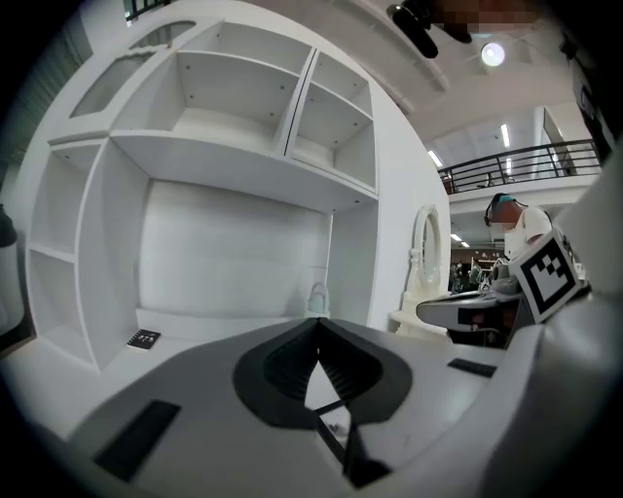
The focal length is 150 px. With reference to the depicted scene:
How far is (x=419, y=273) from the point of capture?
0.93 metres

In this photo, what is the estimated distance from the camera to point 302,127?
1.594ft

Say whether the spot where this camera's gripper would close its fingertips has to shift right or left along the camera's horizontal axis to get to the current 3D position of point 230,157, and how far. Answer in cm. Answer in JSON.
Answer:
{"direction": "left", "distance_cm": 18.5}

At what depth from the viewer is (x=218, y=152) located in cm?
23.3

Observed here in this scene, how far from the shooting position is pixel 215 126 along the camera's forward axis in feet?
1.24

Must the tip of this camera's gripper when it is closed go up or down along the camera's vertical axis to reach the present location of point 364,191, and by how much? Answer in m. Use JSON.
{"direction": "up", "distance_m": 0.207}

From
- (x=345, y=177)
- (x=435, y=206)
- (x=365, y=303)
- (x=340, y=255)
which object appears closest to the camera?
(x=345, y=177)

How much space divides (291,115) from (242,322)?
0.61 meters

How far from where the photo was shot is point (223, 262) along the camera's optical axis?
0.43 meters

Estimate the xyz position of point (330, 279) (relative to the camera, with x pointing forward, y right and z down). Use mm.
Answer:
(573, 62, 128)

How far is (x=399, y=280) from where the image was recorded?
87.7 cm

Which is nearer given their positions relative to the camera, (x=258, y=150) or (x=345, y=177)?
(x=258, y=150)

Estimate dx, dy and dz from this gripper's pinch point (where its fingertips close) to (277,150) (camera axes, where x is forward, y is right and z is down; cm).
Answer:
(15.3, -8.4, -25.3)

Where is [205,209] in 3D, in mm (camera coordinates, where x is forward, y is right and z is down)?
(403, -352, -123)

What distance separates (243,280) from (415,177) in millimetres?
1395

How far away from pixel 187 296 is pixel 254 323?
24.1 cm

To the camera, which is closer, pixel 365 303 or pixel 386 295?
pixel 365 303

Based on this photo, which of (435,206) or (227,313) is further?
(435,206)

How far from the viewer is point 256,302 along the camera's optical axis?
1.578 feet

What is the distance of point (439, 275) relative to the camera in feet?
3.70

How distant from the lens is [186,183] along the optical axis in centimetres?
36.4

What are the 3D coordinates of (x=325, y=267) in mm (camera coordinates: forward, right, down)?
(615, 45, 87)

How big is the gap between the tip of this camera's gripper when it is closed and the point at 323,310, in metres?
0.35

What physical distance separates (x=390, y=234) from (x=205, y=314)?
958 mm

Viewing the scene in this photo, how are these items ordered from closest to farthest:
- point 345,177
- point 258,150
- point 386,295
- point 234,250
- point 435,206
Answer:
point 258,150
point 345,177
point 234,250
point 386,295
point 435,206

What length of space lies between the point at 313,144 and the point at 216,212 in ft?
1.59

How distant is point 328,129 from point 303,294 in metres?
0.67
